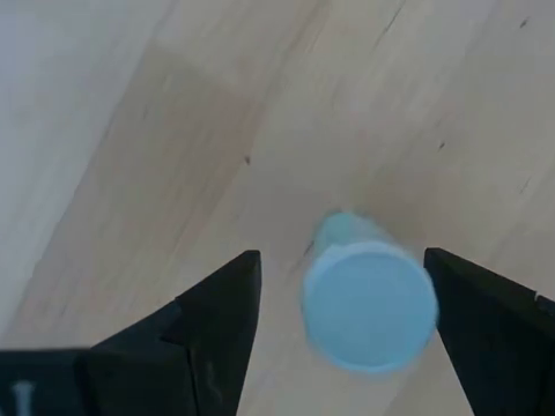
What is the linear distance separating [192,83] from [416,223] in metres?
0.092

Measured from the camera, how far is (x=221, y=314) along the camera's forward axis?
7.2 centimetres

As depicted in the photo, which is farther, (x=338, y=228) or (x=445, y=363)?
(x=445, y=363)

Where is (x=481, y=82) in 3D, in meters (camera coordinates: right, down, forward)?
(0.069, -0.042, 0.119)

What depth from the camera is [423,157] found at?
4.91 inches

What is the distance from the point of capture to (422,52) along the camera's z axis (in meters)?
0.120

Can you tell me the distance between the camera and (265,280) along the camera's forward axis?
5.40 inches

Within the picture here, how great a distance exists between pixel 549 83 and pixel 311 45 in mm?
81

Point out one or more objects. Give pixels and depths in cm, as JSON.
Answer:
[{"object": "pale bluish-green cap", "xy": [369, 303], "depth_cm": 7.1}]

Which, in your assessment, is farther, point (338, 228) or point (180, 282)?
point (180, 282)

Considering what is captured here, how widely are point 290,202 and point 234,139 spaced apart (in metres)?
0.030

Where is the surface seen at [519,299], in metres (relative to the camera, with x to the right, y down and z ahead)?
(0.049, 0.019, 0.071)

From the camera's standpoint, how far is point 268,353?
141 mm

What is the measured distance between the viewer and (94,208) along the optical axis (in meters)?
0.141

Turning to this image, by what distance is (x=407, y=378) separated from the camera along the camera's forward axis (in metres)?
0.136

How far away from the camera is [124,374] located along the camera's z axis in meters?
0.043
